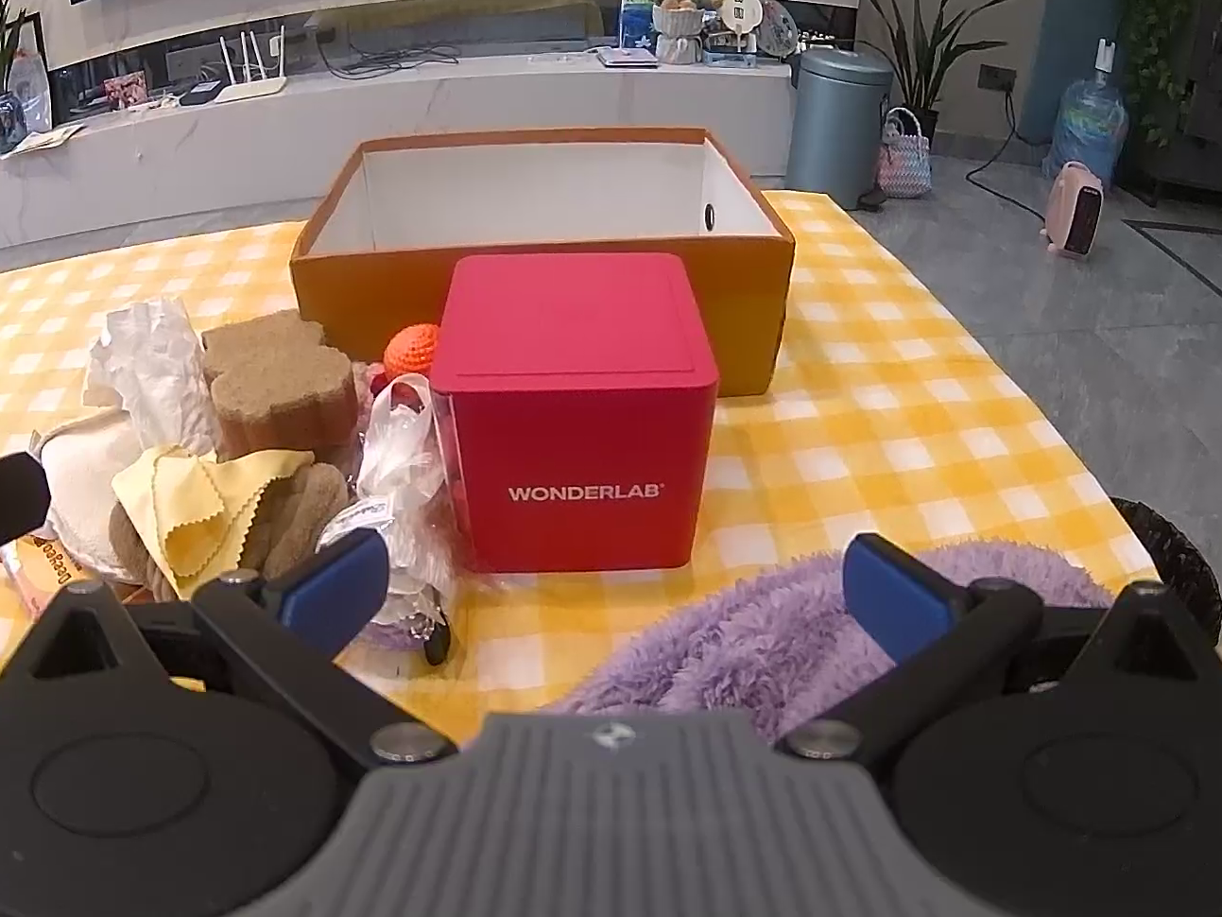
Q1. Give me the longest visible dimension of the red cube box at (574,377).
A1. 6.4 inches, roughly.

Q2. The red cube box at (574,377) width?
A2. Close to 4.5 inches.

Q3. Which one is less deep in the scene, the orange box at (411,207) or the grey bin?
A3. Pretty sure it's the orange box.

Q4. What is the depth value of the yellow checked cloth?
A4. It's 17.8 inches away.

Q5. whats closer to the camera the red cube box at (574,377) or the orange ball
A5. The red cube box is nearer the lens.

